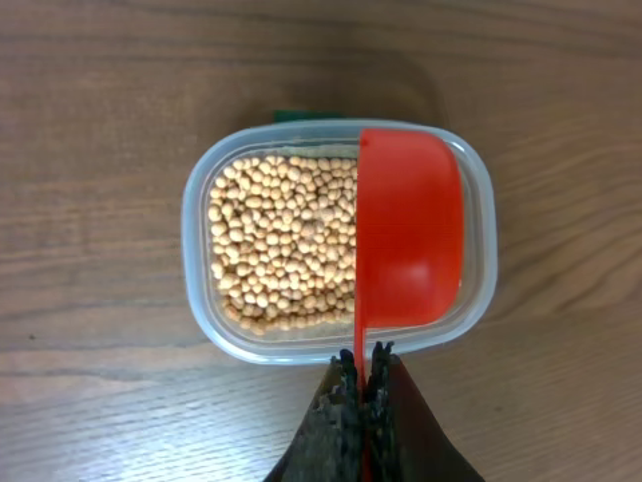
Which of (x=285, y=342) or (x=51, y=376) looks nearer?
(x=285, y=342)

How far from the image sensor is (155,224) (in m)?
0.272

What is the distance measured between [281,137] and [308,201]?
3.8 centimetres

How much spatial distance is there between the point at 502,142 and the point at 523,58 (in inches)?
2.60

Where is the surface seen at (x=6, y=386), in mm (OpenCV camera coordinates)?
(-180, 83, 261)

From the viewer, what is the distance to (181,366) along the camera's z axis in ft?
0.904

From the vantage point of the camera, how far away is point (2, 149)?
0.848 feet

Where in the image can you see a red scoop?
[409, 241]

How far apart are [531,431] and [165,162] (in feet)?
1.049

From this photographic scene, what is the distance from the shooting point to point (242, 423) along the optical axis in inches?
11.10

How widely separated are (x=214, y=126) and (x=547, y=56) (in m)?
0.249

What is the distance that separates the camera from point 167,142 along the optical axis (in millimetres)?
272

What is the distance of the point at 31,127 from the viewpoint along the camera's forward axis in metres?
0.260

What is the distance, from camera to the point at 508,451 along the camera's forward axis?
311mm

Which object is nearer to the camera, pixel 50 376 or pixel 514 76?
pixel 50 376

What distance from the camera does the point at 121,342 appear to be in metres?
0.270

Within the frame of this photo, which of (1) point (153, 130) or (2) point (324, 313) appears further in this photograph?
(1) point (153, 130)

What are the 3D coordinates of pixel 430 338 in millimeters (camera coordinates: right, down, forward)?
(58, 52, 228)
